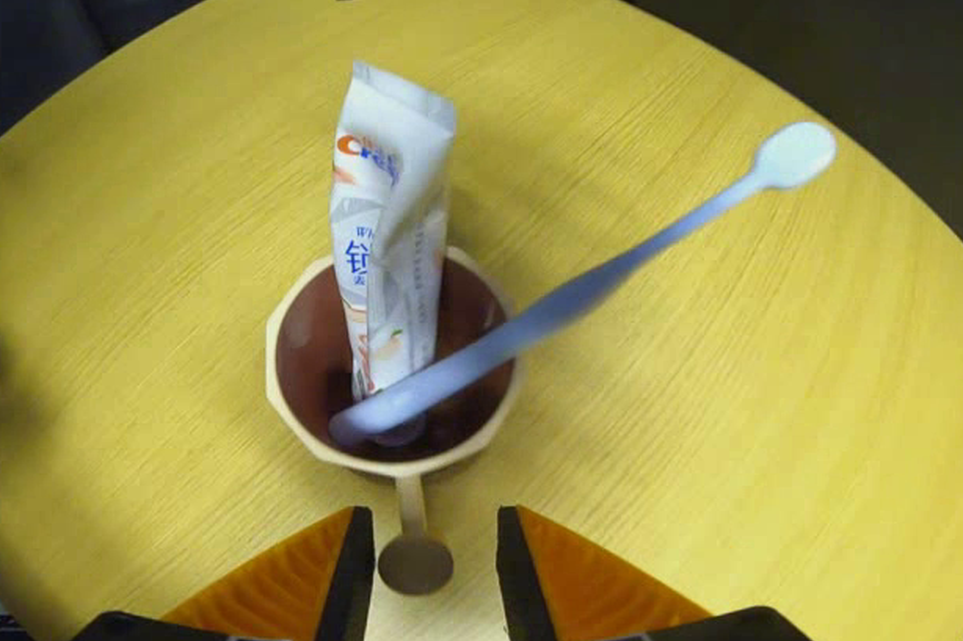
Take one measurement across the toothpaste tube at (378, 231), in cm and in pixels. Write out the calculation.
Physical span ≈ 3.4 cm
Edges: (330, 227), (445, 237)
Span in pixels = √((445 - 330)² + (237 - 227)²) = 115 px
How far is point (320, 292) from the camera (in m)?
0.167
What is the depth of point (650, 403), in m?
0.240
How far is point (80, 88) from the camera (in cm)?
37.1
